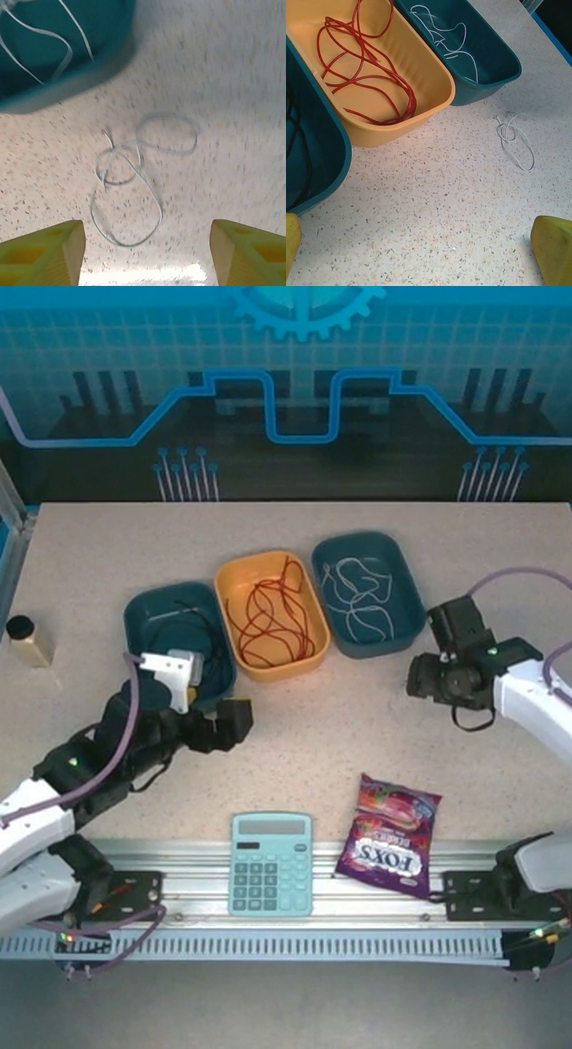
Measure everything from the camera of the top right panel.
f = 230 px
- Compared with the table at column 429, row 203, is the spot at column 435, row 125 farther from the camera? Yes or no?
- yes
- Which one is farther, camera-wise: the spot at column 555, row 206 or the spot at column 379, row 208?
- the spot at column 555, row 206
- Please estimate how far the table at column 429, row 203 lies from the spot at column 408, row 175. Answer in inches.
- 1.6 inches
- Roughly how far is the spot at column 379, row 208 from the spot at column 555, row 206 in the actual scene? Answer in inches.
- 10.8 inches
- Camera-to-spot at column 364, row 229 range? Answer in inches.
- 9.2 inches
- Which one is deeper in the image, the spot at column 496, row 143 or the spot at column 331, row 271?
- the spot at column 496, row 143
